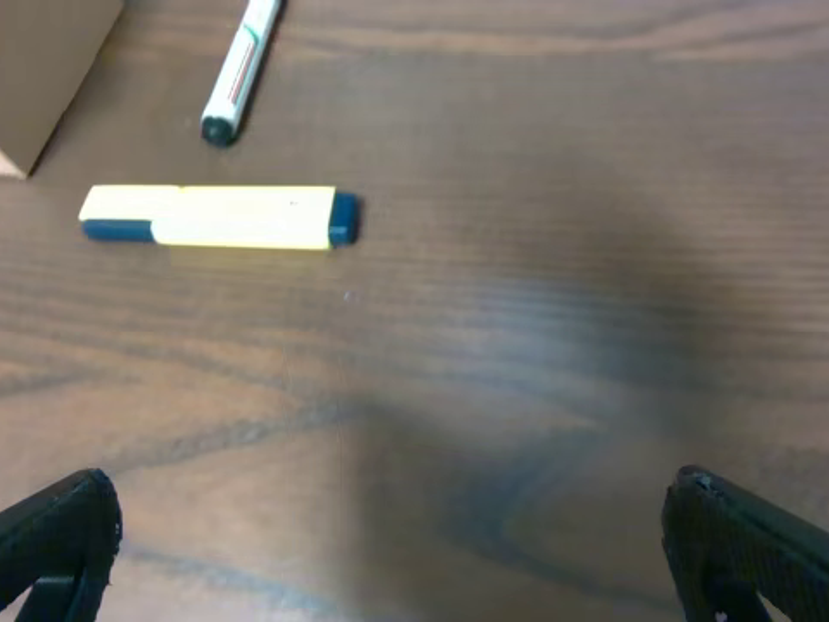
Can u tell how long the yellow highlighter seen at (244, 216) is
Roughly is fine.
12 centimeters.

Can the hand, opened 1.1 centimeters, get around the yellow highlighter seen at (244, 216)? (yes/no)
no

